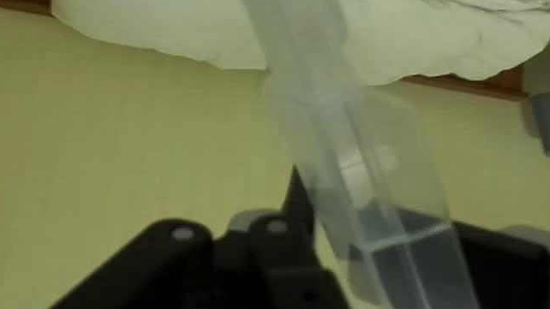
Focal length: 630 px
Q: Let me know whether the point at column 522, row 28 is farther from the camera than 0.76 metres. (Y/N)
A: Y
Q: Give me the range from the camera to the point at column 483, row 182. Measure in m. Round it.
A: Approximately 2.2 metres.
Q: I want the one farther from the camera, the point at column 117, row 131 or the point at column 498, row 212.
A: The more distant is the point at column 498, row 212.
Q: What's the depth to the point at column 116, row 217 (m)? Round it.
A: 1.8 metres, roughly.
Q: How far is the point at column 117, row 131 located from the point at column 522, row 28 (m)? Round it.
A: Estimated: 1.2 metres.
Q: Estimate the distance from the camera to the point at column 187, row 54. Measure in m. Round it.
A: Roughly 1.7 metres.
